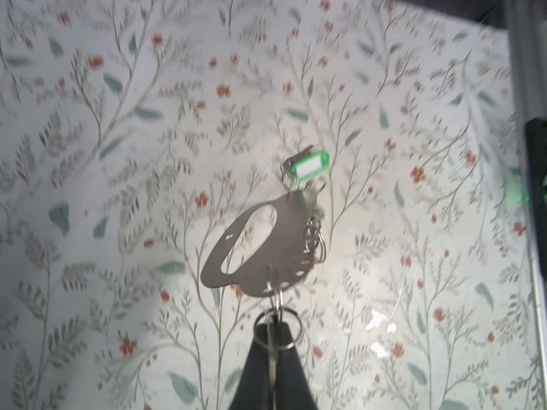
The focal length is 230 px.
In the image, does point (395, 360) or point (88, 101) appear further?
point (88, 101)

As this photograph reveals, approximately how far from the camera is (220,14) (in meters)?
0.304

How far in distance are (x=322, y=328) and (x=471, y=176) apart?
248 millimetres

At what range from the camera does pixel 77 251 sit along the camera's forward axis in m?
0.216

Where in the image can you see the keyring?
(312, 236)

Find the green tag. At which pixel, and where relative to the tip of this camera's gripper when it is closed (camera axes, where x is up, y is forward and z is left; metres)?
(308, 166), offset (0.089, 0.156, -0.040)

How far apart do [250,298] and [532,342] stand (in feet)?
0.973

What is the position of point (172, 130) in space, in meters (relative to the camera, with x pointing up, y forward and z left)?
(0.078, 0.256, 0.114)

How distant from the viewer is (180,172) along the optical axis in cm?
24.6

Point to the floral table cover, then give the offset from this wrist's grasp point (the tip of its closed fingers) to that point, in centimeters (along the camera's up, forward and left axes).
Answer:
[84,178], offset (7.7, 13.9, 19.1)

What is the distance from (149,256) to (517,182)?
434 mm

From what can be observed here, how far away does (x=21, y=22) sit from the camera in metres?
0.269

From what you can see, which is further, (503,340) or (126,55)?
(126,55)

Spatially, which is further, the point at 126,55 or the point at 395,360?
the point at 126,55

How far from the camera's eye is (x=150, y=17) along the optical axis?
291 millimetres

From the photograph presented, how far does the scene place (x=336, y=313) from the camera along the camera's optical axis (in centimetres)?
22.8

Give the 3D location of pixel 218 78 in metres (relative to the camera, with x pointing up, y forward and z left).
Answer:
(0.144, 0.279, 0.067)

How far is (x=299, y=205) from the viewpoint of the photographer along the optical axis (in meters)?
0.250

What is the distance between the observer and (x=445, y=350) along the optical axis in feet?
0.756
